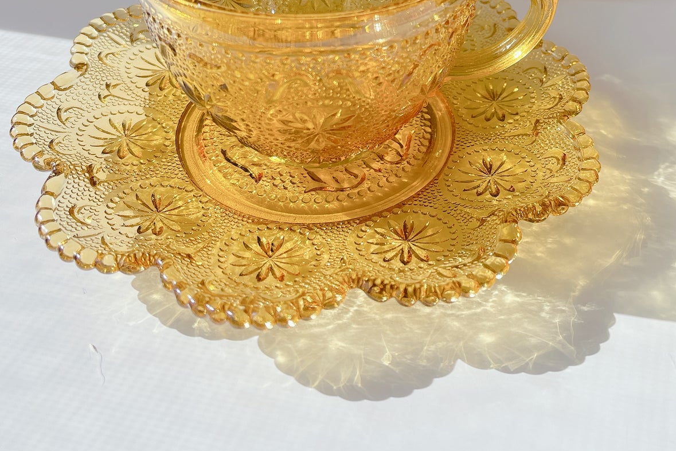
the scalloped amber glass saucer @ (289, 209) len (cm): 15
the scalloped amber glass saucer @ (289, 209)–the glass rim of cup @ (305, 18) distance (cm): 6
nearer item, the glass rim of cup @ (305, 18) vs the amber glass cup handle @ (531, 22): glass rim of cup
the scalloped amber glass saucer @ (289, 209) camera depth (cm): 40
